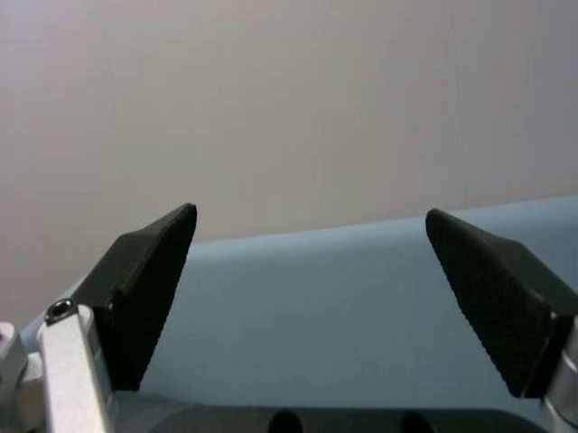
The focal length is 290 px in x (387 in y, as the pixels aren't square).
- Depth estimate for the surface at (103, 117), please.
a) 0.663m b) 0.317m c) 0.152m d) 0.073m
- a
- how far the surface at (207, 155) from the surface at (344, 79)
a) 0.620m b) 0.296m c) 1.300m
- b
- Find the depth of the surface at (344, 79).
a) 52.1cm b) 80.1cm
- a
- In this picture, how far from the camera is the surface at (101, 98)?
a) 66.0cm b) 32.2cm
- a
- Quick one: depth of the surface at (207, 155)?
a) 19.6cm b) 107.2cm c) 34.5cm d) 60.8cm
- d
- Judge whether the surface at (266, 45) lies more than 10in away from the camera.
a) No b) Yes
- b
